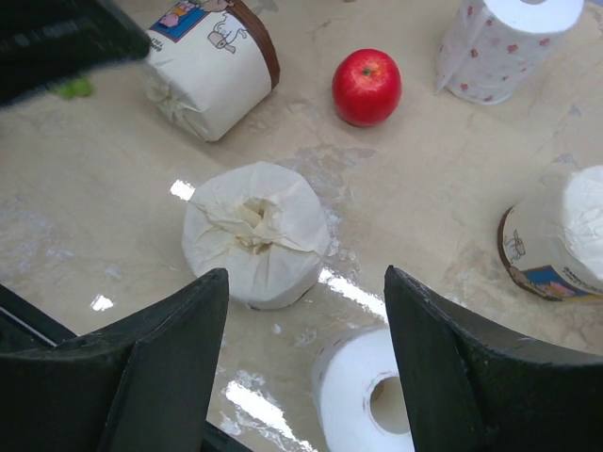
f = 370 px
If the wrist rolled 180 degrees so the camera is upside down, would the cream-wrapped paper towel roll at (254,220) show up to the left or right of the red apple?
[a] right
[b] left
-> [a]
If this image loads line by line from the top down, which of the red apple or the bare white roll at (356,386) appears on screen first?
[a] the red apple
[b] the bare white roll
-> [a]
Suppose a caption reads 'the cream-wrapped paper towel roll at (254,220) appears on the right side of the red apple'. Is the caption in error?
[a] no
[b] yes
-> [b]
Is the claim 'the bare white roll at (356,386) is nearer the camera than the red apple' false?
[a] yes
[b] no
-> [b]
